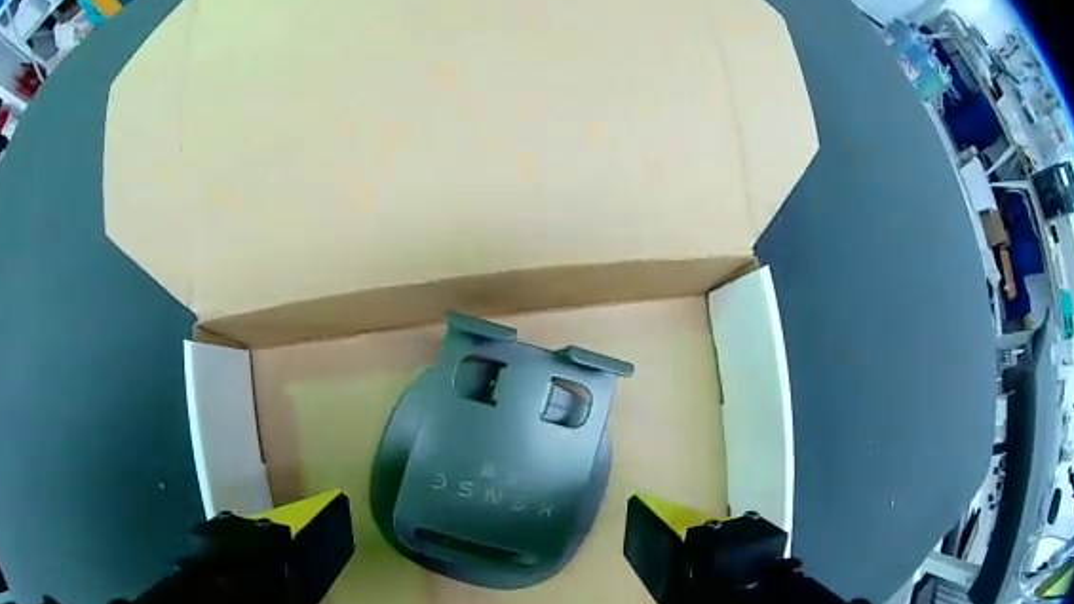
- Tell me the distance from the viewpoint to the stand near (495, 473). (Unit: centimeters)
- Around 11.8 cm
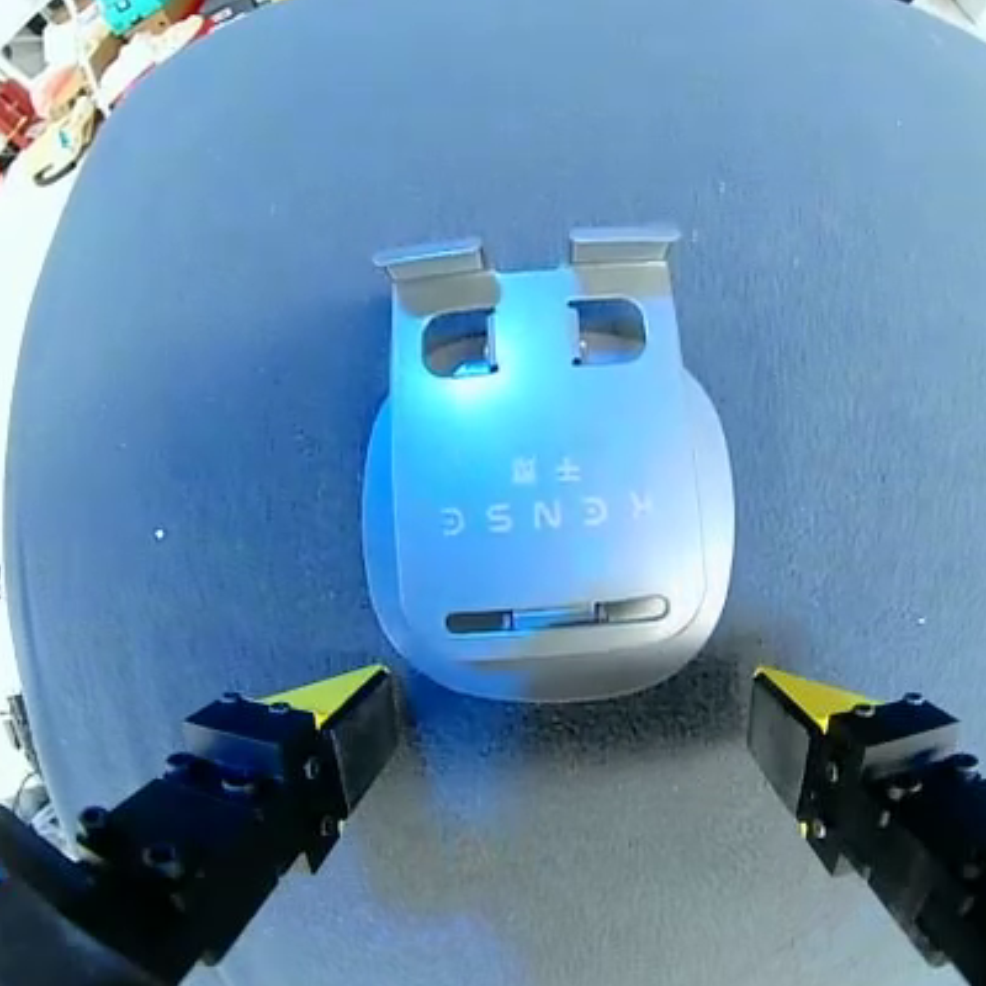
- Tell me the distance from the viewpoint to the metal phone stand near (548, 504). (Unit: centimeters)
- Around 9.5 cm
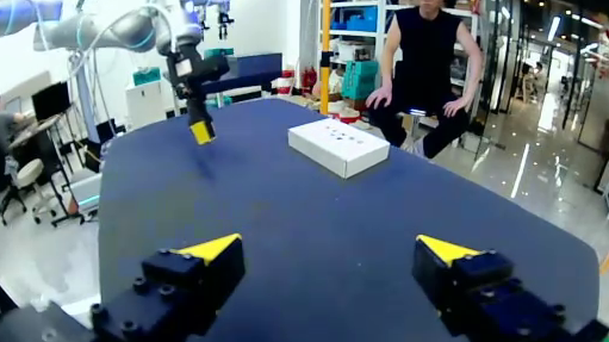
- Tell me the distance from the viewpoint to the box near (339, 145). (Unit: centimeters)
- Around 53.6 cm
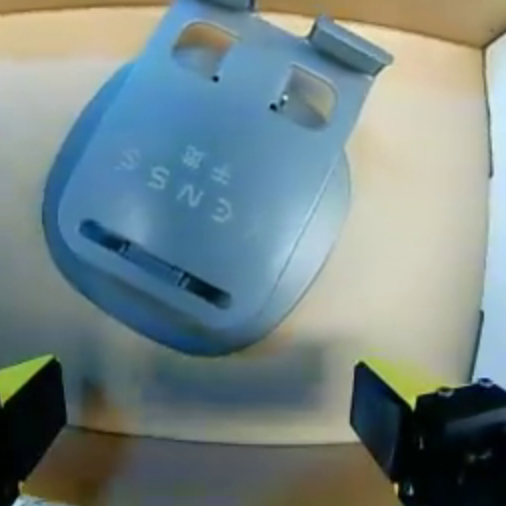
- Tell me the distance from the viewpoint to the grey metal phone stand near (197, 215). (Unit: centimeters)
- Around 10.0 cm
